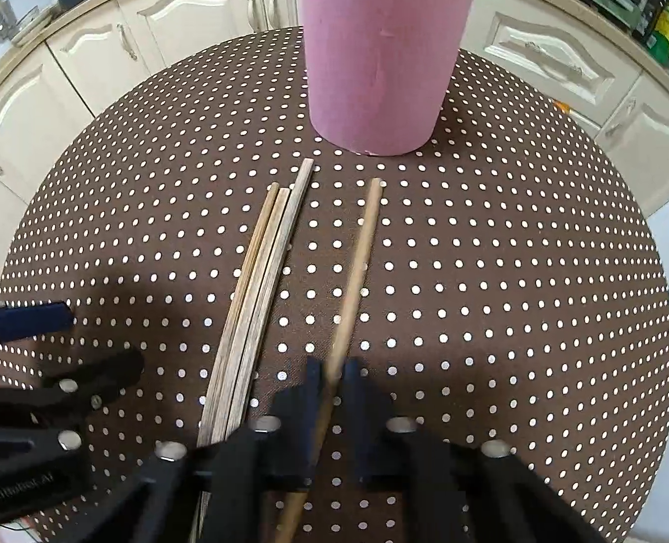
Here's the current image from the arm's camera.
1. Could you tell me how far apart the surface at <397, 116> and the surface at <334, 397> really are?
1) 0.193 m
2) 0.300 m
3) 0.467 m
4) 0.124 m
4) 0.124 m
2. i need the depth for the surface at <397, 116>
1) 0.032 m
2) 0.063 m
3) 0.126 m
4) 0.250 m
3) 0.126 m
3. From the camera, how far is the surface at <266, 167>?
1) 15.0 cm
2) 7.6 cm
1) 15.0 cm
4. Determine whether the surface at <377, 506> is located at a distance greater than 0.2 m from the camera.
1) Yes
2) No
2) No
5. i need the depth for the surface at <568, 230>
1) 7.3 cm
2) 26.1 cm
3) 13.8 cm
3) 13.8 cm
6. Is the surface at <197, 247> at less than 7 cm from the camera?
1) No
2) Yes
1) No
